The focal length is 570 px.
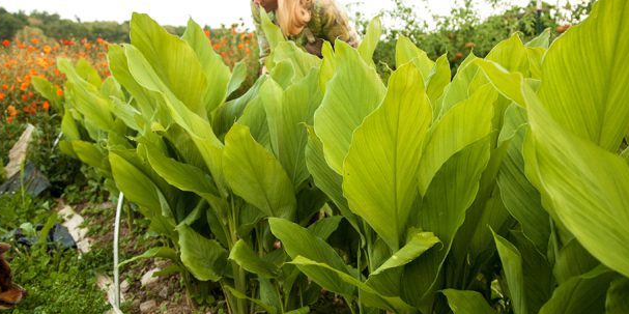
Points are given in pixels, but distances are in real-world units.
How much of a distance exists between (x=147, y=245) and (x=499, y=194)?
2470 millimetres

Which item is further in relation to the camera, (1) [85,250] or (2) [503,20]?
(2) [503,20]

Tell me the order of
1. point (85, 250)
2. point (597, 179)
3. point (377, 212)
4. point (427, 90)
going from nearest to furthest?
point (597, 179)
point (377, 212)
point (427, 90)
point (85, 250)

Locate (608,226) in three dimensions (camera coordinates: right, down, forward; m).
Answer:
(0.36, 0.09, 0.69)

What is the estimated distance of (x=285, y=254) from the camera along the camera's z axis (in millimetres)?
1830

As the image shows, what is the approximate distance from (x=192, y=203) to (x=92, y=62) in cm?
648

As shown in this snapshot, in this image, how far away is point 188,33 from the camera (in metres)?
2.16

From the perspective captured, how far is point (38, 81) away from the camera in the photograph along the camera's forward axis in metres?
4.88

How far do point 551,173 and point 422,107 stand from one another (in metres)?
0.34

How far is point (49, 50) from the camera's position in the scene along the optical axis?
6020 millimetres

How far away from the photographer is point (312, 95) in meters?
1.66

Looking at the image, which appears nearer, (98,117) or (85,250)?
(98,117)

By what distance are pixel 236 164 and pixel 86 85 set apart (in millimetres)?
1747

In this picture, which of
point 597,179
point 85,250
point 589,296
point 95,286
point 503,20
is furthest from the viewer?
point 503,20

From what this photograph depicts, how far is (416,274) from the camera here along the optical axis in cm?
123

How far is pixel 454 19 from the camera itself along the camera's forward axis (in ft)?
15.3

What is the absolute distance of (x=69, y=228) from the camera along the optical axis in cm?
387

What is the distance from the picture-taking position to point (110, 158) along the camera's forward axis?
6.93 feet

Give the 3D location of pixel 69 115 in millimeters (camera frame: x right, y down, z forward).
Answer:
(-1595, -273, 3841)

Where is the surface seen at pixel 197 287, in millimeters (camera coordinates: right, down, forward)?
(-502, 562, 2517)

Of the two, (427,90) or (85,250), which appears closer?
(427,90)

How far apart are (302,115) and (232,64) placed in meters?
4.97

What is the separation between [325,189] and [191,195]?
0.98 m
